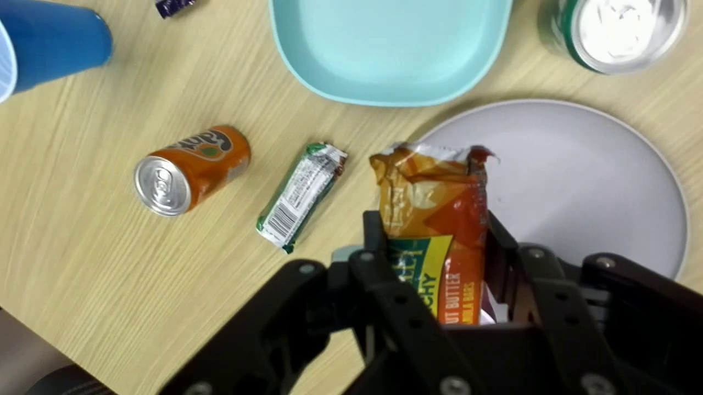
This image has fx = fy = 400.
how long is the small green-and-white wrapped bar near column 299, row 198 actually, not in the image Roughly 4.7in
width check, the small green-and-white wrapped bar near column 299, row 198 vs 2in: is it wider No
Estimate the camera's range to the lilac-grey round plate near column 576, row 165. Roughly 13.5in
What's the depth of the orange-red wrapped granola bar near column 439, row 208 in this frame? Roughly 5.6in
Camera distance of the small green-and-white wrapped bar near column 299, row 198? Roughly 15.3in
